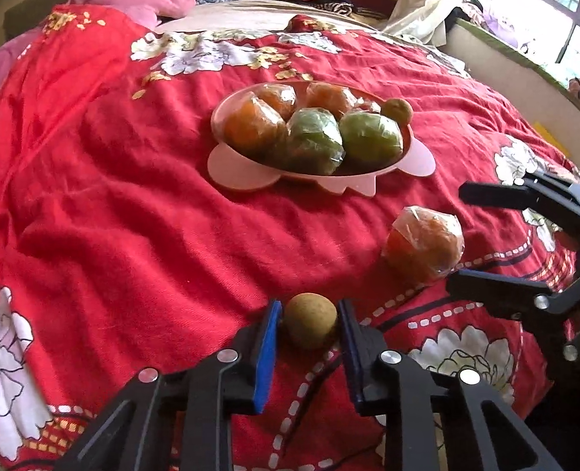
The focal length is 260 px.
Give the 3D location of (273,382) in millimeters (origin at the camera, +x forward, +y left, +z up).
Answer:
(93, 7, -58)

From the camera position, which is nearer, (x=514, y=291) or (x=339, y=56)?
(x=514, y=291)

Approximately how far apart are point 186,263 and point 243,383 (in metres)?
0.064

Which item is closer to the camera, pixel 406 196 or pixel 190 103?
pixel 406 196

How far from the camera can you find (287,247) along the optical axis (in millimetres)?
132

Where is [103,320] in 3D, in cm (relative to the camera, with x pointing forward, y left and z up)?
(8.9, 8.2, -3.6)

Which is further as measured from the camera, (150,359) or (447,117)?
(447,117)

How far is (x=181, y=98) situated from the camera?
0.199m

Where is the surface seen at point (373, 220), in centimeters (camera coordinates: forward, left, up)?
(15.2, -5.0, 0.9)

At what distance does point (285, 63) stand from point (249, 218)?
0.234m

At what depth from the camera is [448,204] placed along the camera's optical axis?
164 millimetres

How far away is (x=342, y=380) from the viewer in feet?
0.326

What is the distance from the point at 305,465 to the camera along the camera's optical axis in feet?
0.238

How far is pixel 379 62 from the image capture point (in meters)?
0.307

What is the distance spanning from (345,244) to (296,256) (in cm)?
2.8

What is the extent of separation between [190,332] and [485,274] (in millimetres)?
130

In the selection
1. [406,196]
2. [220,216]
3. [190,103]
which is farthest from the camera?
[190,103]

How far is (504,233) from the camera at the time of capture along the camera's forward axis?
0.152m

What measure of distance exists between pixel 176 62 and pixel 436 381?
0.391 m

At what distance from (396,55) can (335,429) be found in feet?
1.859

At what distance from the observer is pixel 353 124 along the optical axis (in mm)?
162

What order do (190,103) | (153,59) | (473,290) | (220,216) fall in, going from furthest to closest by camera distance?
(153,59), (190,103), (220,216), (473,290)

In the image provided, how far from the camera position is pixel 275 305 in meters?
0.109
